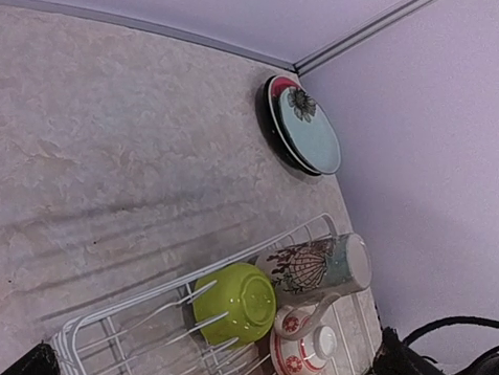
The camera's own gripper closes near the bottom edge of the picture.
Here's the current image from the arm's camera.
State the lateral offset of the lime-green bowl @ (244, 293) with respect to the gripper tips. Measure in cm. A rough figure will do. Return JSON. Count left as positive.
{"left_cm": -4}

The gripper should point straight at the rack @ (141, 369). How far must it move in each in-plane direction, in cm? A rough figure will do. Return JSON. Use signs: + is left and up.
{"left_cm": 7, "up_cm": -25}

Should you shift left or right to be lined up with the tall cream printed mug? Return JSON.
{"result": "right"}

